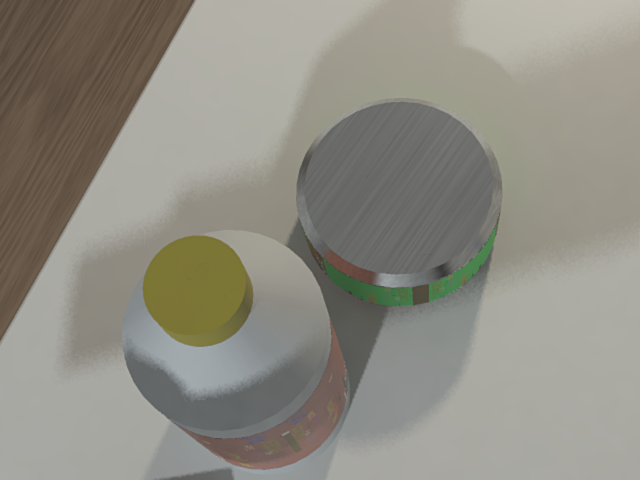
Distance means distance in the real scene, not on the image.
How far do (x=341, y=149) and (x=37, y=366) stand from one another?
0.16 metres

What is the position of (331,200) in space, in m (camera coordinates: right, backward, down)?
(0.005, -0.416, -0.016)

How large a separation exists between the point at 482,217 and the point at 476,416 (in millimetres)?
81

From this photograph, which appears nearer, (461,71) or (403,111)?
(403,111)

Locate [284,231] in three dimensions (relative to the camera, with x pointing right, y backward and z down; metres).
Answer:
(-0.016, -0.452, -0.004)

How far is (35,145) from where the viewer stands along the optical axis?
1.43m

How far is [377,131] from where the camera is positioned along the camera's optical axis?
0.42 metres

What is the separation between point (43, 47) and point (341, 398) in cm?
121.9

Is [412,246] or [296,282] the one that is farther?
[412,246]

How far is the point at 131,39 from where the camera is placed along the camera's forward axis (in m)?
1.48

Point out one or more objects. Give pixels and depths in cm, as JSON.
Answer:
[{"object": "bottle", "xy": [238, 350], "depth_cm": 30.4}]

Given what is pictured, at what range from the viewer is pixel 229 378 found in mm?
308

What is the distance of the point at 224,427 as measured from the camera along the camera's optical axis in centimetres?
31.9

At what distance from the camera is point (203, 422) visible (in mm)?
319

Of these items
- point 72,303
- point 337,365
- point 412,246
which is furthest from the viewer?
point 72,303

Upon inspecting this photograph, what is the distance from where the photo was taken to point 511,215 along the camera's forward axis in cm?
44.3

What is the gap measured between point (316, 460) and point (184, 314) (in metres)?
0.15

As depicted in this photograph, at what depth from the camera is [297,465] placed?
408 mm
